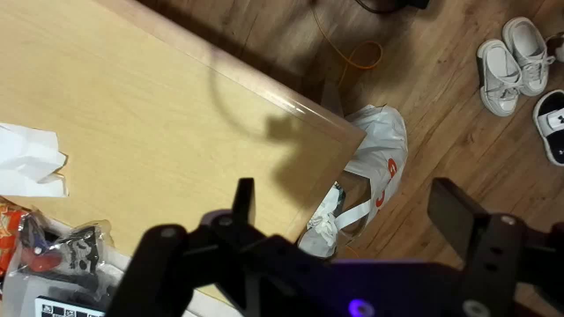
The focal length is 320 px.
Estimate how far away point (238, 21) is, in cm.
115.8
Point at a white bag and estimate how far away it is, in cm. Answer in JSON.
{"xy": [376, 163], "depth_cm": 86.8}
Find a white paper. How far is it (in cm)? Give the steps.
Pixel: (32, 159)
Edge pixels: (33, 129), (33, 196)
Apparent span = 196 − 129 = 67 px
Physical span ≈ 11.2 cm
Depth = focal length × physical span ÷ apparent span = 320 × 11.2 ÷ 67 = 53.5 cm
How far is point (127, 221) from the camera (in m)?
0.545
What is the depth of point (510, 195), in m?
1.231
